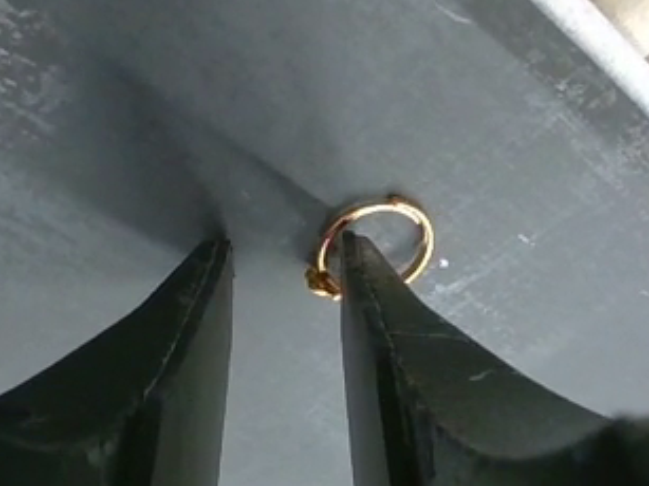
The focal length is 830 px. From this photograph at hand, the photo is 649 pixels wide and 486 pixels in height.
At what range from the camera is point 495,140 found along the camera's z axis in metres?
0.144

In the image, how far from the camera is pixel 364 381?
4.19 inches

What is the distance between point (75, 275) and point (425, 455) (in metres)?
0.100

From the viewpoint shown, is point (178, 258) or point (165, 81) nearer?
point (165, 81)

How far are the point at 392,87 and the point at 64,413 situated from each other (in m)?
0.079

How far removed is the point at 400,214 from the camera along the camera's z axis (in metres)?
0.152

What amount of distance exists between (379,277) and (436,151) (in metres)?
0.032

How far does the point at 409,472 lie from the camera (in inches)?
2.76

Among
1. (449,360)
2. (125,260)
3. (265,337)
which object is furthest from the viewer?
(265,337)

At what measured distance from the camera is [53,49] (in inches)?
4.58

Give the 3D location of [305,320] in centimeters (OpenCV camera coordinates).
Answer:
(-0.4, 1.5, 16.7)

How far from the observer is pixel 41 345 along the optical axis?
159mm

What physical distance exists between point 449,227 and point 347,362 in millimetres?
34

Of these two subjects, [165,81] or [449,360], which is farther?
[165,81]

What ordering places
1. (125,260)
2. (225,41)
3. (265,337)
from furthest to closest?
1. (265,337)
2. (125,260)
3. (225,41)

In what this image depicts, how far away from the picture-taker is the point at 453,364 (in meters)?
0.091

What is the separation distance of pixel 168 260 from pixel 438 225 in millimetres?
50

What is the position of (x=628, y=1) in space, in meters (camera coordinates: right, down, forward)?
(0.041, -0.032, 0.109)

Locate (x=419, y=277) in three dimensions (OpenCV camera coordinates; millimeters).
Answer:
(18, 6, 165)

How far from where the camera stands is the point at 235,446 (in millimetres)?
194

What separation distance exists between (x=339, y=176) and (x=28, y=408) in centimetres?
7.9

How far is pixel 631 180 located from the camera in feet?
0.515
